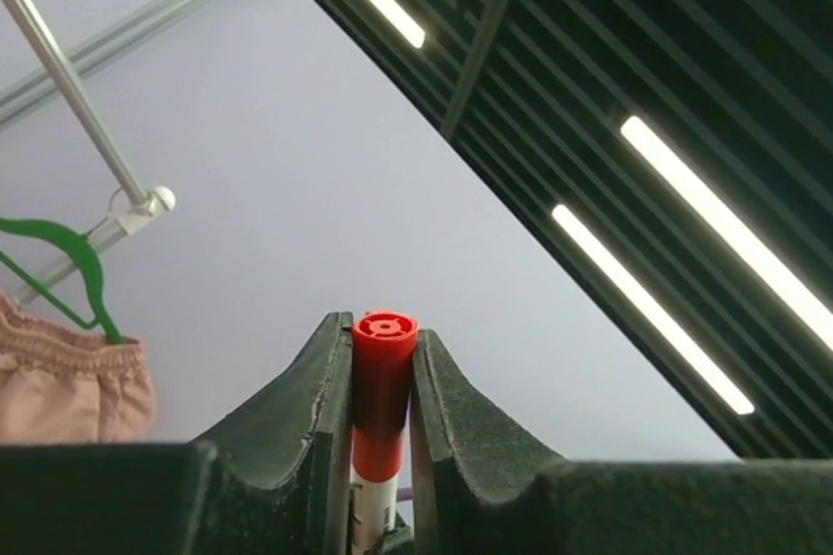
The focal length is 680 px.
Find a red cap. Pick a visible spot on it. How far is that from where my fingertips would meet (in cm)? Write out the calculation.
Where the fingertips would meet: at (383, 341), depth ≈ 14.9 cm
Red cap: at (386, 329), depth ≈ 13.4 cm
Forward = object depth − fingertip depth = 13.4 − 14.9 = -1.5 cm
Right of the fingertips ≈ 0.1 cm
Down from the fingertips ≈ -0.4 cm
Total distance = √(forward² + right² + down²) = √((-1.5)² + 0.1² + (-0.4)²) = 1.6 cm
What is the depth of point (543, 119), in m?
3.308
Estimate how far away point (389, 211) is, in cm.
94.4
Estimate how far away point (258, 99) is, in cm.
98.1
